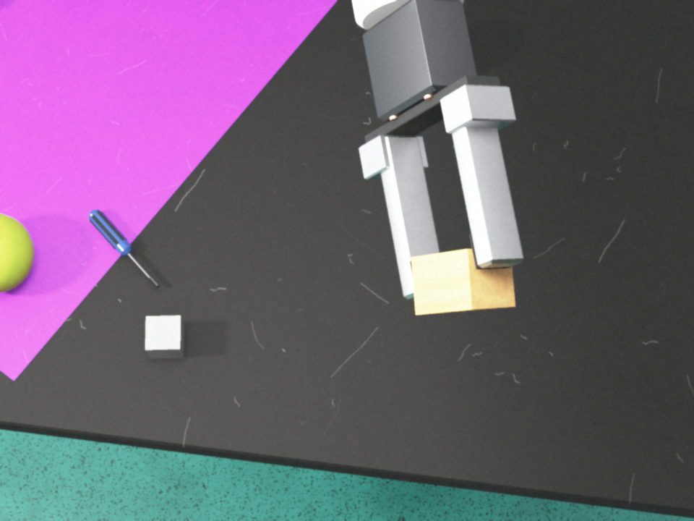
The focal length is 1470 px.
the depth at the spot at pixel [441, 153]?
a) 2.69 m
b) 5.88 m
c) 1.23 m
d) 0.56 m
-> c) 1.23 m
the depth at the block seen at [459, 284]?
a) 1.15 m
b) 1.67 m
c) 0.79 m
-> c) 0.79 m
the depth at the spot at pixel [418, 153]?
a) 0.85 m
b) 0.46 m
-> a) 0.85 m
